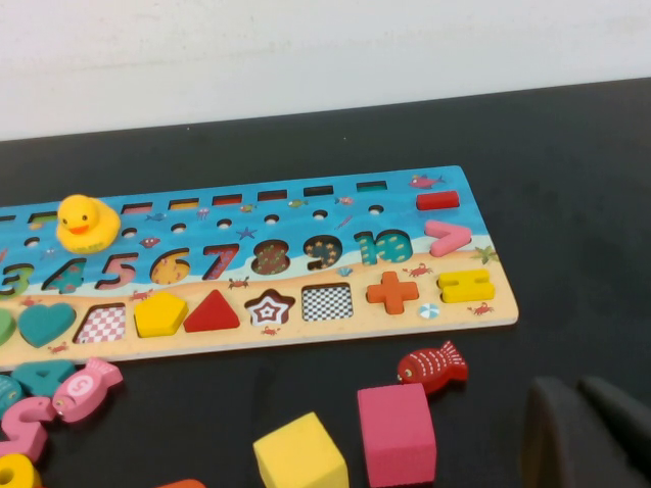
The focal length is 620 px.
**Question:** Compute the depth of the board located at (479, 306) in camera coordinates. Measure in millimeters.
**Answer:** 448

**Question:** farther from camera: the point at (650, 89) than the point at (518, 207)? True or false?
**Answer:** true

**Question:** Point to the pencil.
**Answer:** not found

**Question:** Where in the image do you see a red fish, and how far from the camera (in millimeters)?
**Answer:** (431, 367), 404 millimeters

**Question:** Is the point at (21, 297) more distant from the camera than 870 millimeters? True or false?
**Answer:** false

